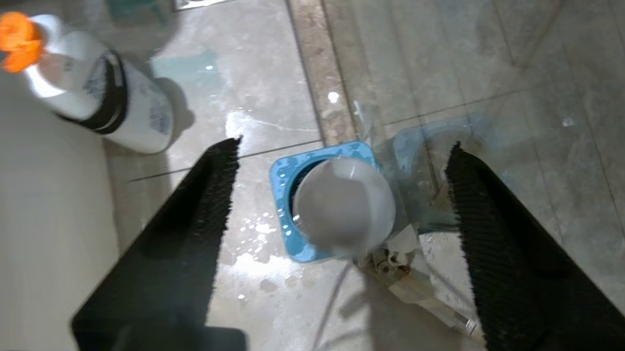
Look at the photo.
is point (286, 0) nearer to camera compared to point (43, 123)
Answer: no
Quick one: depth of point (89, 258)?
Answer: 446 mm
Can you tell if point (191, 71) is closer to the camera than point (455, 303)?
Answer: no
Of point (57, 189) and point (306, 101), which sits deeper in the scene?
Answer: point (306, 101)
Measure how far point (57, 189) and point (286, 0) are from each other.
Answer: 404 mm
